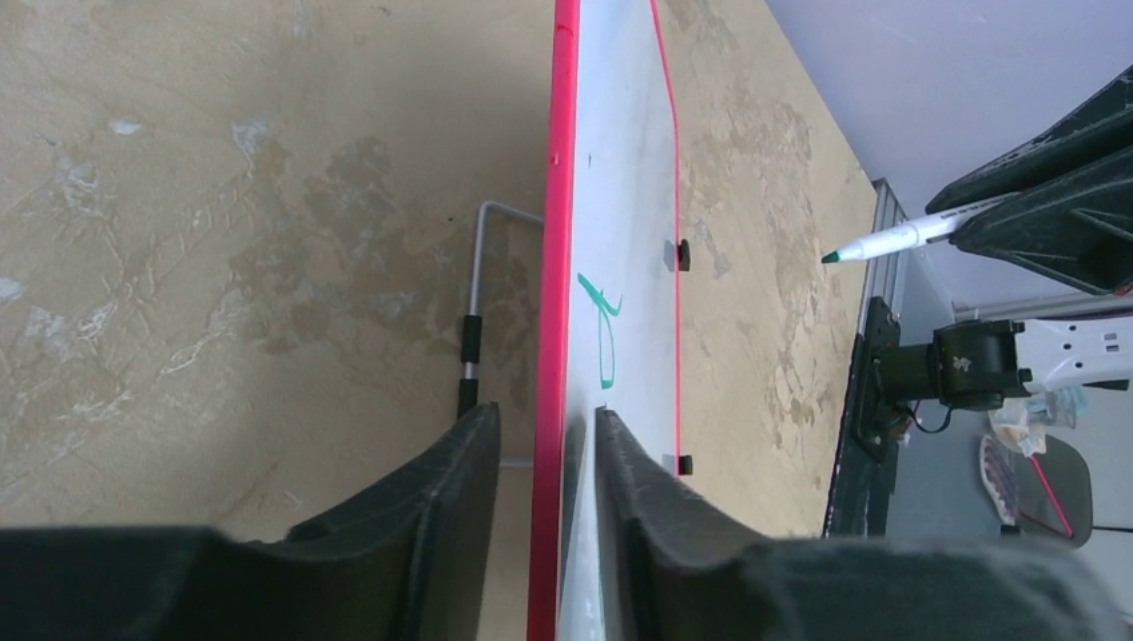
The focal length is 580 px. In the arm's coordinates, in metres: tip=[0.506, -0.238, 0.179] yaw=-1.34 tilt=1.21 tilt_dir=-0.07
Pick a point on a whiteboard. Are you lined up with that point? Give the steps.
Whiteboard: at (596, 210)
Spot straight below the gripper: (544, 419)
Offset right in the picture ≈ 0.020 m
Offset up in the picture ≈ 0.066 m
Picture right, in the arm's axes = (cos(yaw), sin(yaw)) = (cos(-1.34), sin(-1.34)) = (0.229, -0.973)
Picture up, in the arm's axes = (-sin(yaw), cos(yaw)) = (0.973, 0.229)
Move = offset right · picture right + offset up · picture up = 0.020 · (0.229, -0.973) + 0.066 · (0.973, 0.229) = (0.069, -0.004) m
Goal = tip + move = (0.506, -0.238) + (0.069, -0.004) = (0.575, -0.242) m
Distance to move = √(0.069² + (-0.004)²) = 0.069 m
Lined up (within 0.02 m)? 0.069 ≥ 0.02, so no
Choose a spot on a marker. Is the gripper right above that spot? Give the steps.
Marker: at (922, 230)
Spot straight below the gripper: (544, 419)
Offset right in the picture ≈ 0.124 m
Offset up in the picture ≈ 0.070 m
Picture right, in the arm's axes = (cos(yaw), sin(yaw)) = (cos(-1.34), sin(-1.34)) = (0.229, -0.973)
Picture up, in the arm's axes = (-sin(yaw), cos(yaw)) = (0.973, 0.229)
Move = offset right · picture right + offset up · picture up = 0.124 · (0.229, -0.973) + 0.070 · (0.973, 0.229) = (0.097, -0.105) m
Goal = tip + move = (0.506, -0.238) + (0.097, -0.105) = (0.603, -0.343) m
Distance to move = √(0.097² + (-0.105)²) = 0.143 m
Lined up (within 0.02 m)? 0.143 ≥ 0.02, so no
